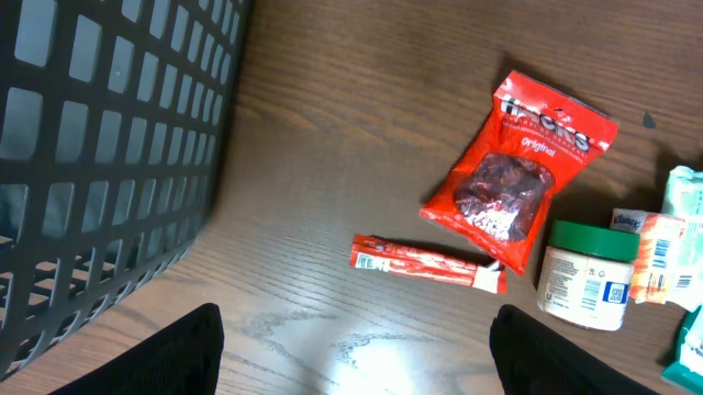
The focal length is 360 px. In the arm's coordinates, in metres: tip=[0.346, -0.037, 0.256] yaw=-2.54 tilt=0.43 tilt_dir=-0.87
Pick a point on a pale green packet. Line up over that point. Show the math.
Pale green packet: pixel (684, 184)
Going straight down, the gripper lands at: (364, 222)
Error right in the image ≈ 0.293 m
Error up in the image ≈ 0.042 m
Image right, in the arm's axes = (cos(yaw), sin(yaw)) = (cos(-2.54), sin(-2.54)) = (-0.824, -0.566)
Image up, in the arm's axes = (-sin(yaw), cos(yaw)) = (0.566, -0.824)
Move = error right × image right + error up × image up = 0.293 × (-0.824, -0.566) + 0.042 × (0.566, -0.824) = (-0.218, -0.200) m
New position = tip + move = (0.346, -0.037) + (-0.218, -0.200) = (0.128, -0.237) m
Length of the move = √((-0.218)² + (-0.200)²) = 0.296 m
Lined up before moving (within 0.02 m)? 0.296 ≥ 0.02, so no
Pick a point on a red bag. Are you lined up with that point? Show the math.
Red bag: pixel (545, 133)
Going straight down, the gripper lands at: (364, 222)
Error right in the image ≈ 0.159 m
Error up in the image ≈ 0.085 m
Image right, in the arm's axes = (cos(yaw), sin(yaw)) = (cos(-2.54), sin(-2.54)) = (-0.824, -0.566)
Image up, in the arm's axes = (-sin(yaw), cos(yaw)) = (0.566, -0.824)
Move = error right × image right + error up × image up = 0.159 × (-0.824, -0.566) + 0.085 × (0.566, -0.824) = (-0.083, -0.160) m
New position = tip + move = (0.346, -0.037) + (-0.083, -0.160) = (0.263, -0.197) m
Length of the move = √((-0.083)² + (-0.160)²) = 0.180 m
Lined up (within 0.02 m)? 0.180 ≥ 0.02, so no
